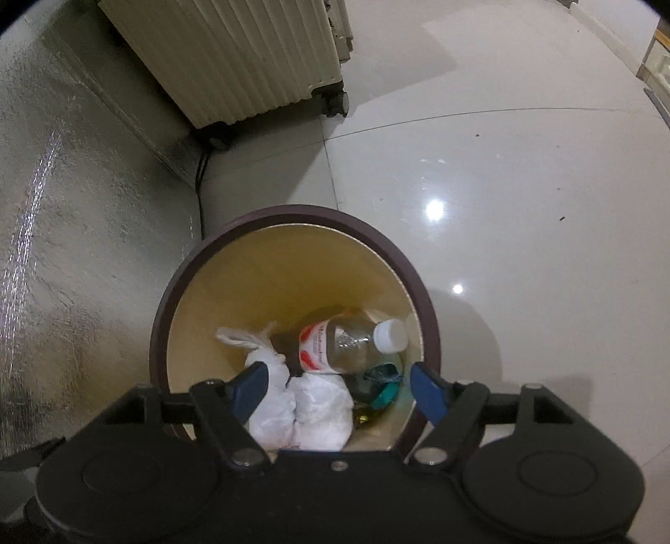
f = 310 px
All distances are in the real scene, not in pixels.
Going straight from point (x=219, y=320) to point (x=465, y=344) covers 34 centimetres.
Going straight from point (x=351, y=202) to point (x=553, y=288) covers 38 centimetres.
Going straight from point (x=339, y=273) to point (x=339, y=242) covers 5 centimetres.
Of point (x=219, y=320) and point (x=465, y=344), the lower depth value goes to point (x=219, y=320).
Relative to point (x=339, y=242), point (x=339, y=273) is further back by 5 centimetres.
